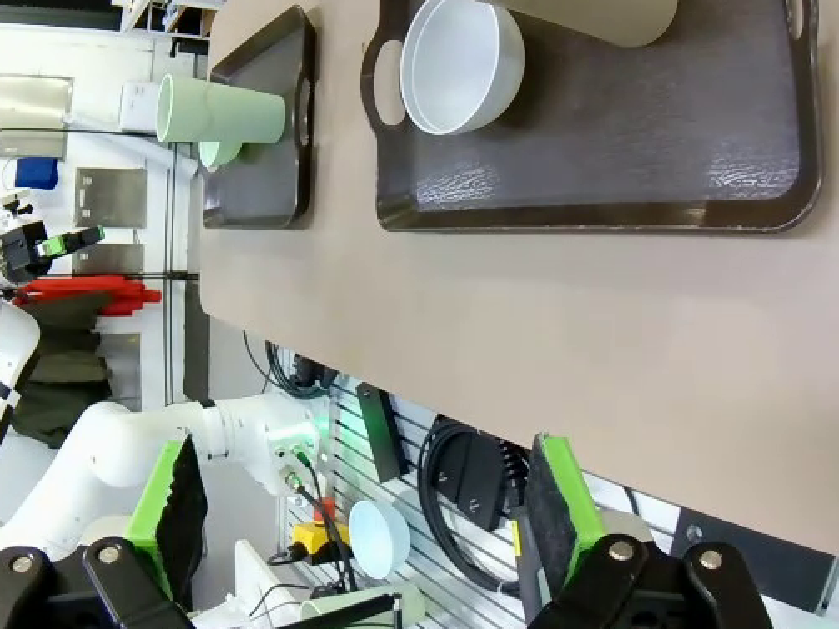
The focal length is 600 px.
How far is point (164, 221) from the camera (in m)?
4.07
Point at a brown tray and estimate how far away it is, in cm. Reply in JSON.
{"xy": [688, 132], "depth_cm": 30.2}
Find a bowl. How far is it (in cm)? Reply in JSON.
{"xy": [466, 54], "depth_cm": 44.4}
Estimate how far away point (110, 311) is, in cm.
390.6
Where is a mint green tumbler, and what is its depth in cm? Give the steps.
Location: (194, 109)
Edge pixels: (221, 85), (221, 142)
Size in the image = 142 − 85 = 57 px
Physical size ≈ 7.3 cm
Depth = focal length × physical size / size in the image = 600 × 7.3 / 57 = 76.8 cm
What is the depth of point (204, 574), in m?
4.35
